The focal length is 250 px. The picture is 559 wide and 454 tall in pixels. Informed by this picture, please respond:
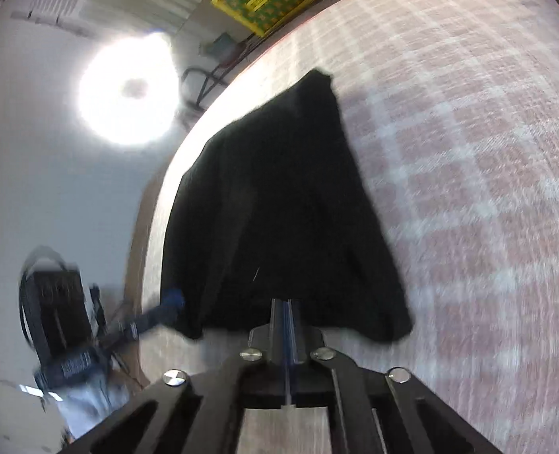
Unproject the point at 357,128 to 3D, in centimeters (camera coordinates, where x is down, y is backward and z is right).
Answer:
(-7.8, -17.7, 6.1)

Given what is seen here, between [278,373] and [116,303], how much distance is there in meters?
2.649

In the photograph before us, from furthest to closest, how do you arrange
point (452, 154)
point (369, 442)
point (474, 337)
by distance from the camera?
point (452, 154) → point (474, 337) → point (369, 442)

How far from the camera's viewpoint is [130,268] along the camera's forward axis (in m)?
2.088

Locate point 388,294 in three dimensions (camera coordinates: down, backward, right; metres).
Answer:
(0.036, -0.121, 0.059)

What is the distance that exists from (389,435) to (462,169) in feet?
0.435

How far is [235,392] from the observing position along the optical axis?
58 millimetres

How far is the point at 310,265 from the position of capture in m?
0.154

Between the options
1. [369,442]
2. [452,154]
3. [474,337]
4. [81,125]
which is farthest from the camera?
[81,125]

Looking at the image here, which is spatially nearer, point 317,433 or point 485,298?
point 485,298

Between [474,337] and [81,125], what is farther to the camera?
[81,125]

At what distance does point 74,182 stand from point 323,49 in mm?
2638

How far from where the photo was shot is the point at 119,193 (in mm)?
2193

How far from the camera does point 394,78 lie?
0.529 ft

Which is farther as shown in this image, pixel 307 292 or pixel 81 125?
pixel 81 125

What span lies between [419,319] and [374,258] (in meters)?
0.044

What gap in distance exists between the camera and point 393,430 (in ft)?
0.147

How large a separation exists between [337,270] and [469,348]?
9.0cm

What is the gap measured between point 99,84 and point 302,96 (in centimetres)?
69.2

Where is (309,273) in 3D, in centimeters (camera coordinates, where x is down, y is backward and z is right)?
(2.9, -15.3, 1.9)

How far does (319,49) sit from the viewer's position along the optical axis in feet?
0.857

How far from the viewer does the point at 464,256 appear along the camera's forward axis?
99mm

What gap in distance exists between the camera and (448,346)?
90 mm
